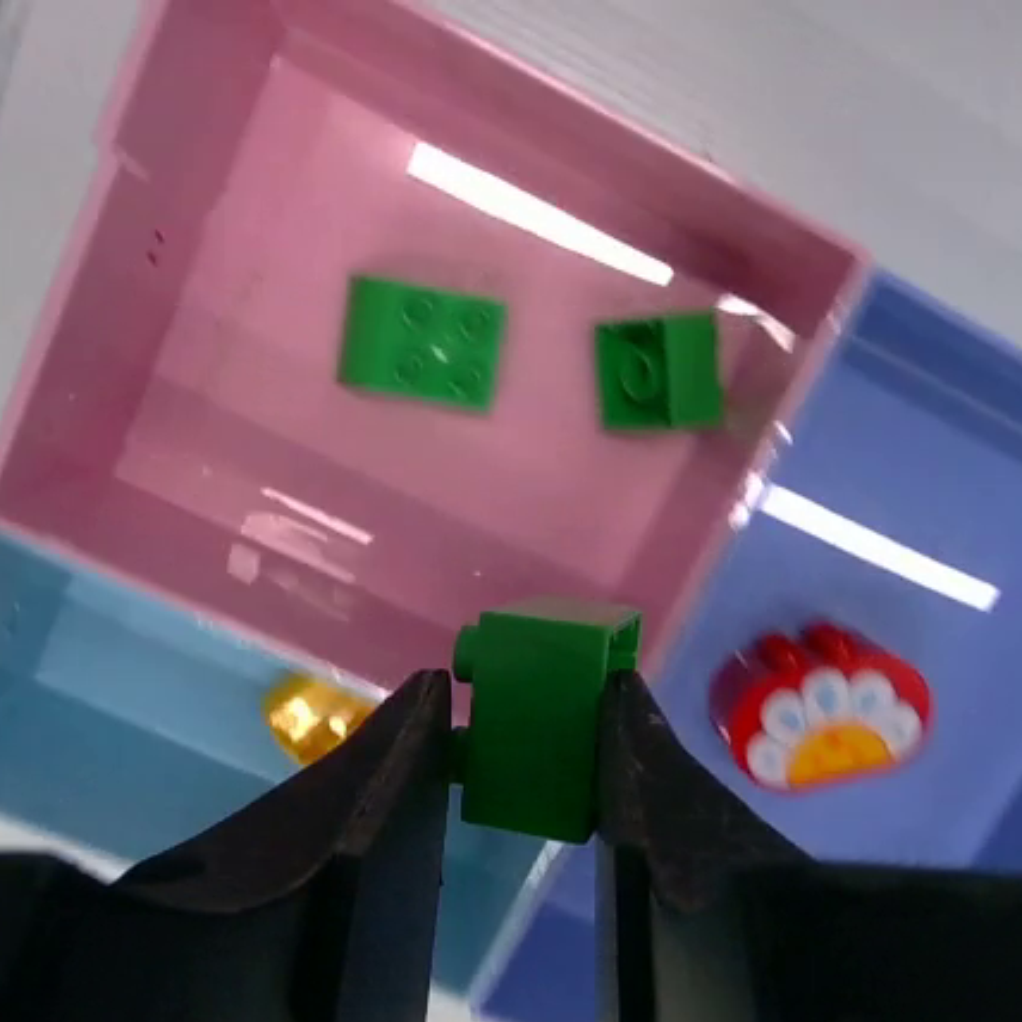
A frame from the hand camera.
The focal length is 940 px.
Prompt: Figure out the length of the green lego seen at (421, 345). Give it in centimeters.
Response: I'd guess 4.5 centimetres.

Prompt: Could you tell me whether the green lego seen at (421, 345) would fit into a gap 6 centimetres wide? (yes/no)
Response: yes

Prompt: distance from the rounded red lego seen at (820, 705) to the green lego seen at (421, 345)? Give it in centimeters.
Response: roughly 15.7 centimetres

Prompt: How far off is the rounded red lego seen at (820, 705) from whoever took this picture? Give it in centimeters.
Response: Around 27.9 centimetres.

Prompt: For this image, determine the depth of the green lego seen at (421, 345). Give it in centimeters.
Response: Close to 26.3 centimetres.

